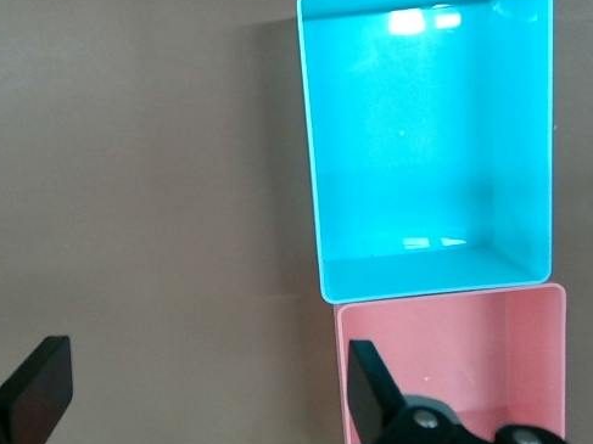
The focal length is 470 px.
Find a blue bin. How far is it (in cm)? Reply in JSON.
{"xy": [428, 69], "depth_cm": 55.5}
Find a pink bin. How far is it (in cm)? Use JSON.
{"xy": [479, 352], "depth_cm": 61.3}
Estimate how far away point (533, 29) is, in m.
0.471
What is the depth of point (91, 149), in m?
0.577
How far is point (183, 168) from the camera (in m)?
0.579
